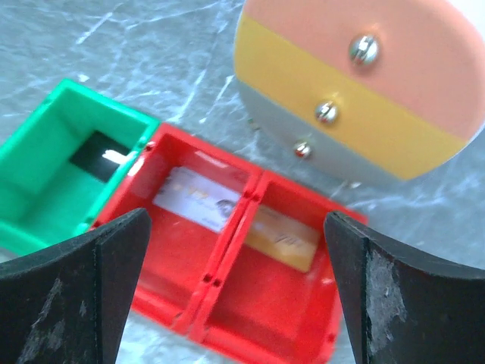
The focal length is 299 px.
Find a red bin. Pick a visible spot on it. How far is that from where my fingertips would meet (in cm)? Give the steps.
Where the fingertips would meet: at (241, 213), depth ≈ 14.9 cm
Red bin: at (273, 304), depth ≈ 33.6 cm
Forward = object depth - fingertip depth = 33.6 - 14.9 = 18.7 cm
Right of the fingertips ≈ 3.1 cm
Down from the fingertips ≈ 12.4 cm
Distance = √(forward² + right² + down²) = √(18.7² + 3.1² + 12.4²) = 22.7 cm
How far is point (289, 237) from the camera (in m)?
0.363
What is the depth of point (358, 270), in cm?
10.5
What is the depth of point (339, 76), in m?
0.250
